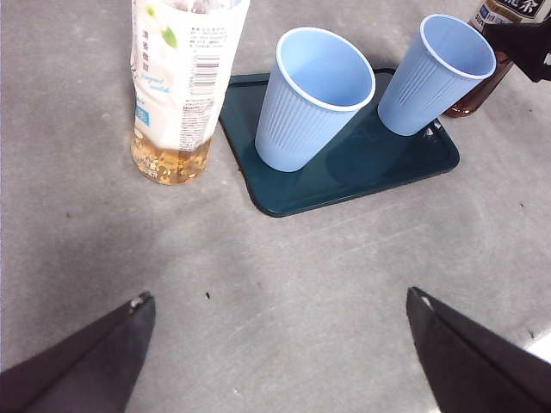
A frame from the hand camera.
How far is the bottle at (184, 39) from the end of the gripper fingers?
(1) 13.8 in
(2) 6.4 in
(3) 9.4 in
2
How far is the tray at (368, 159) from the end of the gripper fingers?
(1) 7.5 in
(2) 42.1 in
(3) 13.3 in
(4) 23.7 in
3
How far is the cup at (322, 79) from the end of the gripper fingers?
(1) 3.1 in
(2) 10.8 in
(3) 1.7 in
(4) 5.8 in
2
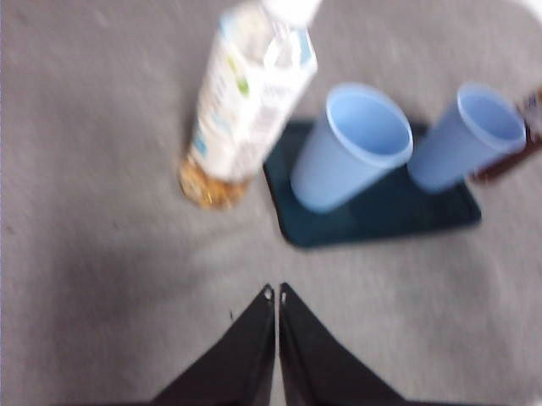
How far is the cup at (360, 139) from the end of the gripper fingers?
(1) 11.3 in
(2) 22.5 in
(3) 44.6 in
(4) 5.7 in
1
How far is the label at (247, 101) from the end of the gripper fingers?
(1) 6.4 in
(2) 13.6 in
1
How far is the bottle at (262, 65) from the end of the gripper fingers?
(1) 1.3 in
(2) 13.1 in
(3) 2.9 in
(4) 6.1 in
4
